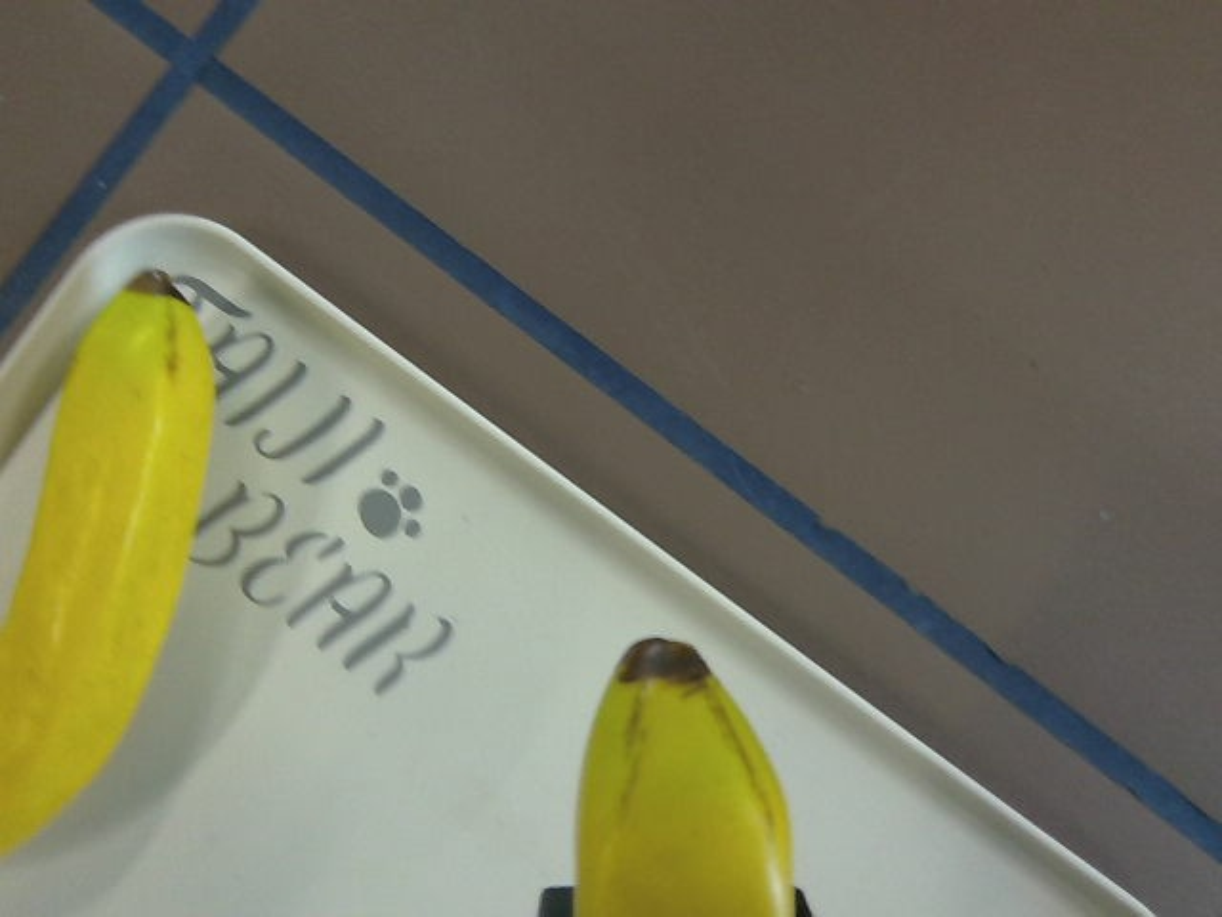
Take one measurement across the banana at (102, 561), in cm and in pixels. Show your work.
True span ~ 14.9 cm
Edges: (31, 835), (173, 291)
Span in pixels = sqrt((173 - 31)**2 + (835 - 291)**2) = 562 px
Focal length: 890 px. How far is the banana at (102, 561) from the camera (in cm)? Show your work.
Depth = focal length * true span / span in pixels = 890 * 14.9 / 562 = 23.6 cm
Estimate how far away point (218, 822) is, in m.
0.256
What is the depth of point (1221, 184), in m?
0.274
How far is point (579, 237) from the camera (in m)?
0.271
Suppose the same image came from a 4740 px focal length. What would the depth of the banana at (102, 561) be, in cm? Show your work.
Depth = focal length * true span / span in pixels = 4740 * 14.9 / 562 = 125.7 cm
